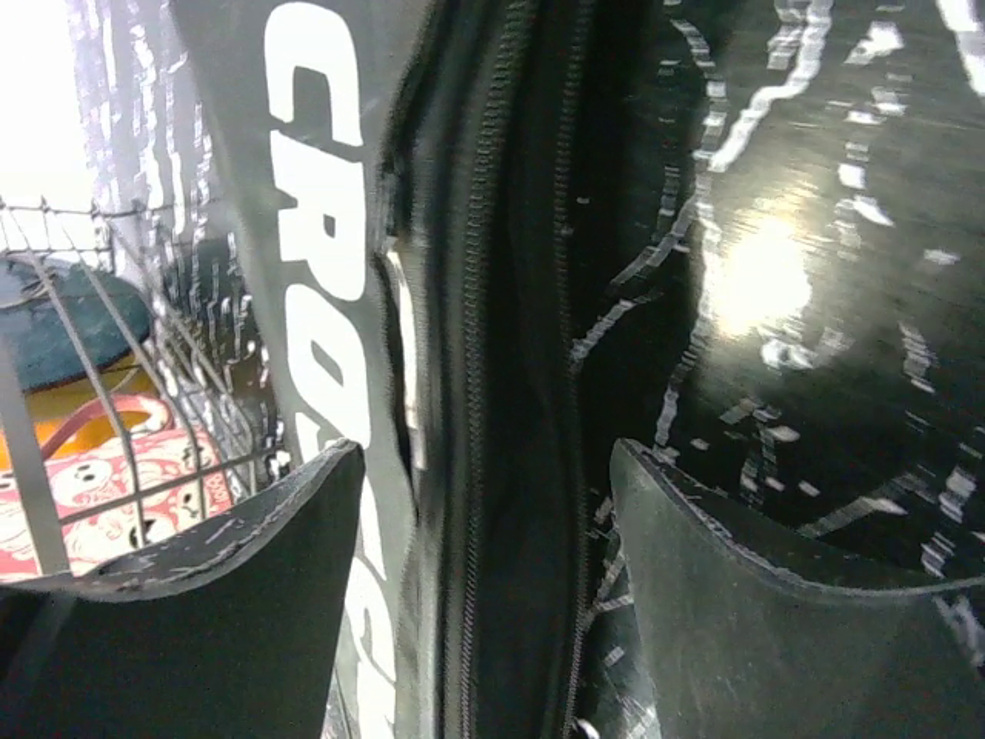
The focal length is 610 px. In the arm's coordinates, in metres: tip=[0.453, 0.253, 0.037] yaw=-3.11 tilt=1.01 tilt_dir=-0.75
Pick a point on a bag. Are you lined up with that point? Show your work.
Bag: pixel (94, 478)
Spot straight below the gripper: (566, 430)
Gap right in the picture ≈ -0.255 m
Gap up in the picture ≈ -0.069 m
Picture right, in the arm's axes = (cos(yaw), sin(yaw)) = (cos(-3.11), sin(-3.11)) = (-1.000, -0.032)
Picture up, in the arm's axes = (-sin(yaw), cos(yaw)) = (0.032, -1.000)
Move = gap right × picture right + gap up × picture up = -0.255 × (-1.000, -0.032) + (-0.069) × (0.032, -1.000) = (0.253, 0.077) m
Goal = tip + move = (0.453, 0.253) + (0.253, 0.077) = (0.706, 0.330) m
Length of the move = √(0.253² + 0.077²) = 0.264 m
Lined up (within 0.02 m)? 0.264 ≥ 0.02, so no
